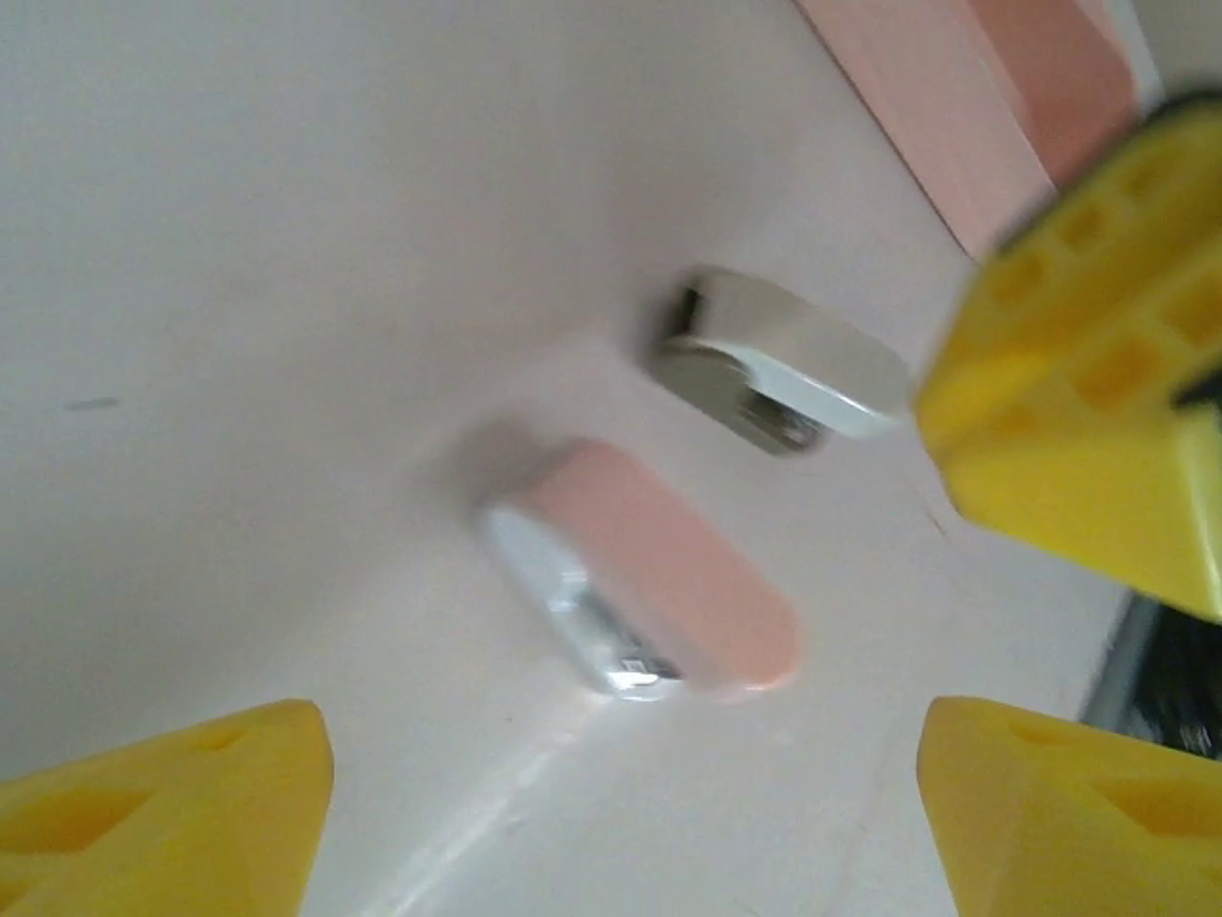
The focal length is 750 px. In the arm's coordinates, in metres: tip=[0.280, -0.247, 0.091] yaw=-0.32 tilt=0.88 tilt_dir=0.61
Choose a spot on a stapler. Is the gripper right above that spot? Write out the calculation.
Stapler: at (652, 574)
Spot straight below the gripper: (408, 694)
Gap right in the image ≈ 0.034 m
Gap up in the image ≈ 0.023 m
Image right, in the arm's axes = (cos(yaw), sin(yaw)) = (cos(-0.32), sin(-0.32)) = (0.949, -0.315)
Image up, in the arm's axes = (-sin(yaw), cos(yaw)) = (0.315, 0.949)
Move = gap right · image right + gap up · image up = 0.034 · (0.949, -0.315) + 0.023 · (0.315, 0.949) = (0.040, 0.011) m
New position = tip + move = (0.280, -0.247) + (0.040, 0.011) = (0.320, -0.236) m
Length of the move = √(0.040² + 0.011²) = 0.041 m
Lined up (within 0.02 m)? 0.041 ≥ 0.02, so no
